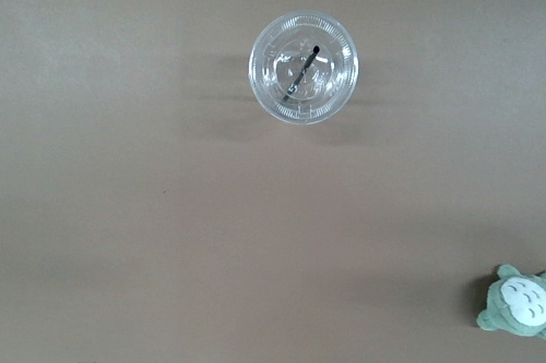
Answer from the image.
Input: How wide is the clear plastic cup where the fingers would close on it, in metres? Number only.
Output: 0.098
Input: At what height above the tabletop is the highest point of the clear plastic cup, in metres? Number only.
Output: 0.171
